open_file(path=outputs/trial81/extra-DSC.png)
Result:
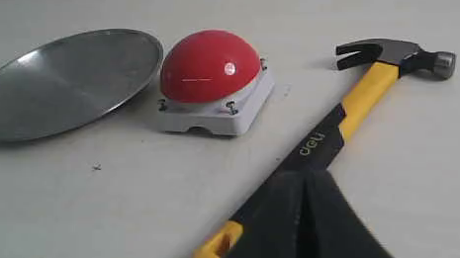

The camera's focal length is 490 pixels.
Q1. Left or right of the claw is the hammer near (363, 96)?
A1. The answer is right.

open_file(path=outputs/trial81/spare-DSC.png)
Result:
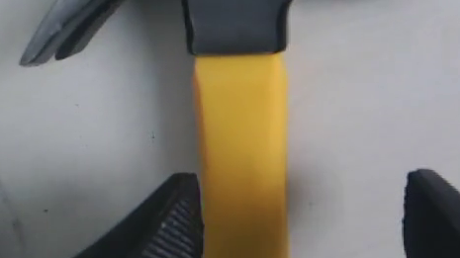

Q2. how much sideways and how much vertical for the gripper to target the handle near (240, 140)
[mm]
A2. 15 mm left and 9 mm up, then it's aligned.

